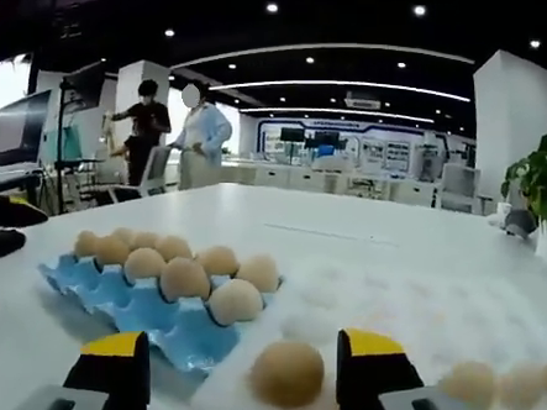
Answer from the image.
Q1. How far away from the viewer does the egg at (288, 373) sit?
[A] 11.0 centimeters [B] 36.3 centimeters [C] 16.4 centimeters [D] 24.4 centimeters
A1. [A]

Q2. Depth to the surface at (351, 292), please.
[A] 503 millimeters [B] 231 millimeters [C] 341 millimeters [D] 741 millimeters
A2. [B]

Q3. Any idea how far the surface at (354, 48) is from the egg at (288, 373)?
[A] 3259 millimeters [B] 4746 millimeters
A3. [B]

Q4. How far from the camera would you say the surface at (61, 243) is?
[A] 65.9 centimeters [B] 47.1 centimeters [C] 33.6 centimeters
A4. [C]

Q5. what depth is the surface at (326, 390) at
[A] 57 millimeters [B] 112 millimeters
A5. [B]

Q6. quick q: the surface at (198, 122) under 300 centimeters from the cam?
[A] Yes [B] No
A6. [A]

